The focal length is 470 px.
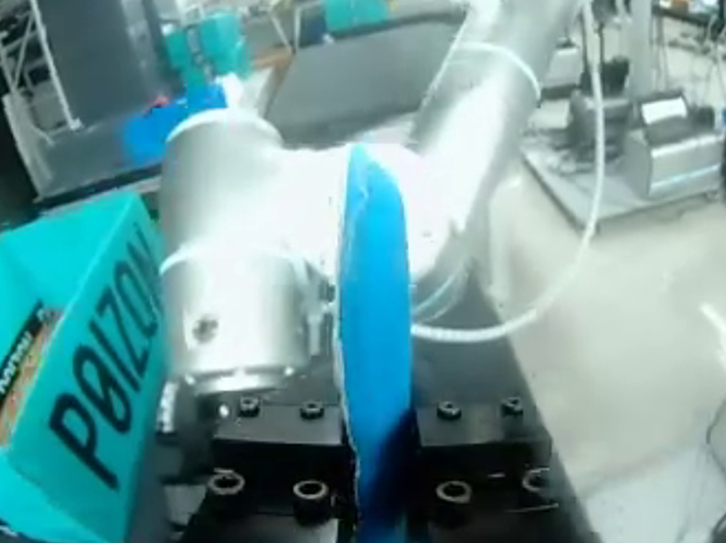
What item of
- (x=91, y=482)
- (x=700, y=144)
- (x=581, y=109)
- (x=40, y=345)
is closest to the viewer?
(x=91, y=482)

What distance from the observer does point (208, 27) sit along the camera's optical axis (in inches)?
62.99

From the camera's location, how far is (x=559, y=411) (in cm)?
111.0

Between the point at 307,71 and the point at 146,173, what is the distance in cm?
70.4

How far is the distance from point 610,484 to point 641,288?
2.453 feet

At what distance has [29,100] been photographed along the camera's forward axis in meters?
3.36

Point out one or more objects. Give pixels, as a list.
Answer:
- insole [369,314]

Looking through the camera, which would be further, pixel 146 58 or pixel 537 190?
pixel 537 190

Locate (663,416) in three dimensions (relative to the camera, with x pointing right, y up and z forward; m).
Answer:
(0.761, -0.409, 0.991)

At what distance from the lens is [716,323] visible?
1.16 metres

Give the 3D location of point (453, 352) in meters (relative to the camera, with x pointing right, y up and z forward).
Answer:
(0.088, -0.081, 0.453)

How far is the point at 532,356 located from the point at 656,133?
100.4cm

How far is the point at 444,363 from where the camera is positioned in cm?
44.4

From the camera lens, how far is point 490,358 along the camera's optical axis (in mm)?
436

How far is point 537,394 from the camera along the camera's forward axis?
1174 mm

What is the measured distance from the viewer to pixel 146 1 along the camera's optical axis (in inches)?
59.67

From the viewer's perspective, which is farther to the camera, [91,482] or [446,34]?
[446,34]

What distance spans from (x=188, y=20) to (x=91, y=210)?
4.668ft
